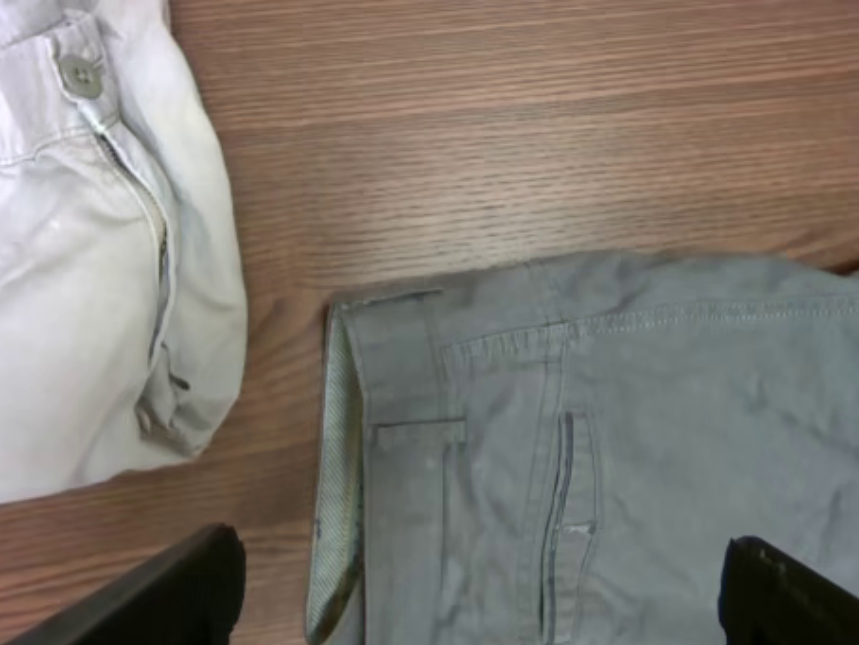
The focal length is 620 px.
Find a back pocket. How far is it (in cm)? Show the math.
Location: (574, 504)
Opposite edges: (555, 643), (585, 416)
Size in pixels = √((585 − 555)² + (643 − 416)²) = 229 px
Actual size ≈ 13.5 cm
Distance from the camera = focal length × actual size / size in pixels = 620 × 13.5 / 229 = 36.6 cm
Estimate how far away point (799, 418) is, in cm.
37.8
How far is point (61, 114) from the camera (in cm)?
25.0
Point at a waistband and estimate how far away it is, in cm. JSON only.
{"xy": [12, 110], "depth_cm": 26.7}
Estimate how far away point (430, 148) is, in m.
0.342
